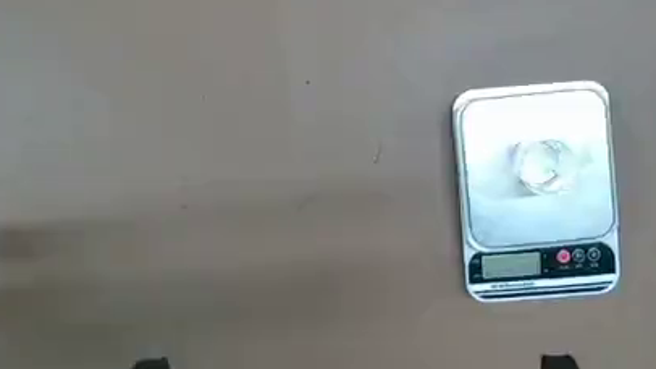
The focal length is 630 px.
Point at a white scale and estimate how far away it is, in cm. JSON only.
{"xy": [532, 144], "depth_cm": 58.0}
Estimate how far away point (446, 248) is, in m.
0.615
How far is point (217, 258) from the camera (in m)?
0.620
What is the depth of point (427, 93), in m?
0.610
